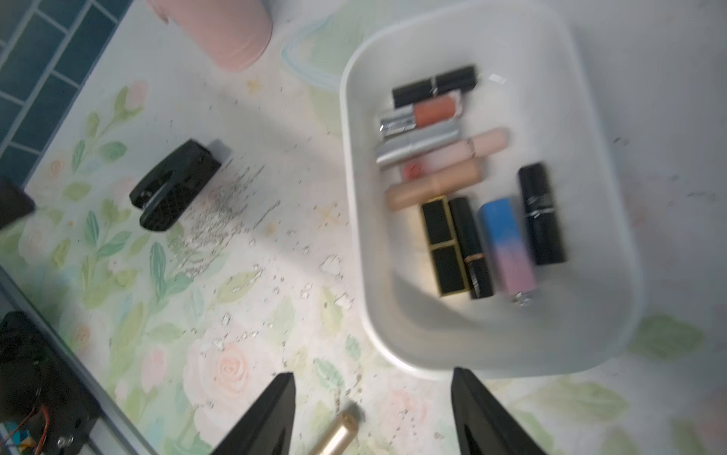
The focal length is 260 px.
[request] Tell me the horizontal and vertical moves to align the end effector with the white storage box at pixel (345, 118). Report lengths in cm. Round it.
[reply] Left 2cm, up 8cm.
[request] In a straight line, how far is the pink pen cup at pixel (228, 31) from the fingertips? Report lengths in cm. Round it.
[reply] 36cm.
[request] How far does the TCP still need to travel forward to reach the level of the white storage box at pixel (345, 118)? Report lengths in cm. Round it.
[reply] 15cm.
